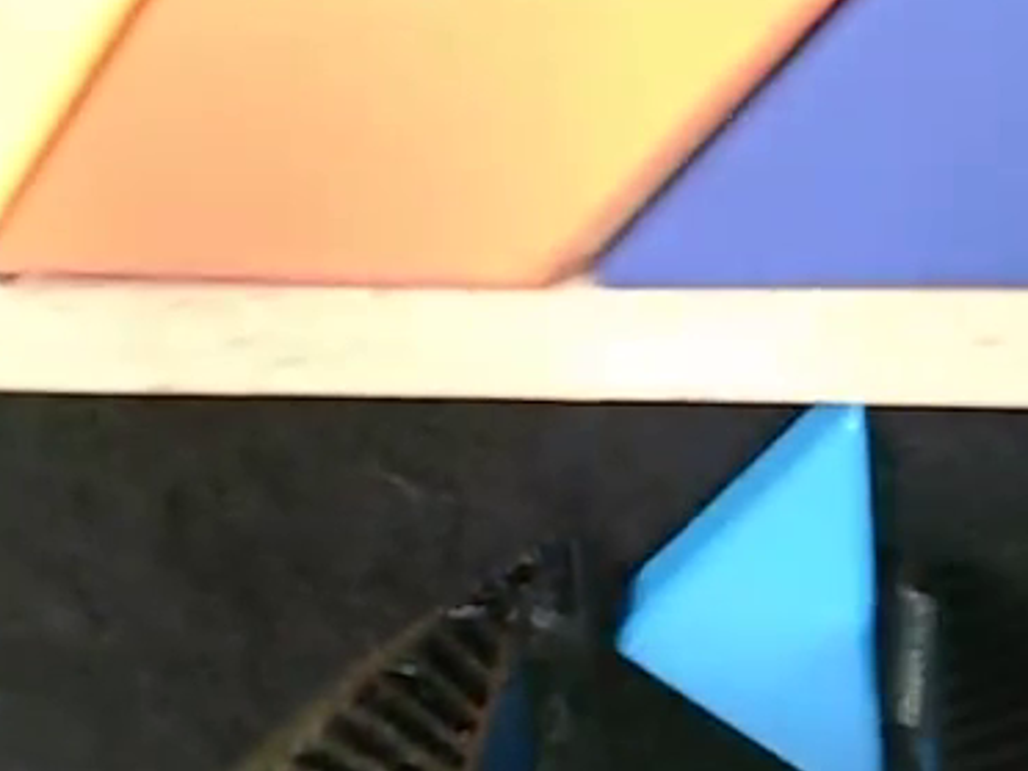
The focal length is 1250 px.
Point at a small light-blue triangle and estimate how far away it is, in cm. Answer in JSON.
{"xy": [777, 612], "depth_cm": 12.8}
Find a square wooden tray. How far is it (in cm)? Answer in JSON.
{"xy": [631, 344], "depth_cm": 11.7}
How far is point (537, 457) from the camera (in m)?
0.12
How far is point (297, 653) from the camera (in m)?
0.14
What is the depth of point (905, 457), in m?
0.12
